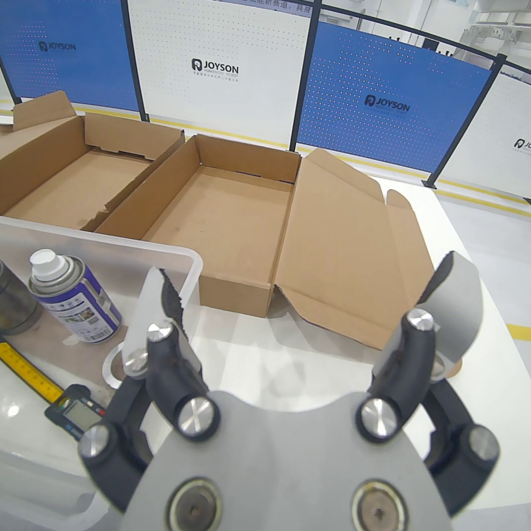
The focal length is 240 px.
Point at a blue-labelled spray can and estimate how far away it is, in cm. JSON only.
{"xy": [73, 295], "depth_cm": 18.9}
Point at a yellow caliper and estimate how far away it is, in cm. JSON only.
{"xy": [36, 383], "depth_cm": 20.2}
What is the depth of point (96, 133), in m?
0.453
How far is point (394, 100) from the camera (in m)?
1.972
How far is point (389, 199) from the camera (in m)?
0.515
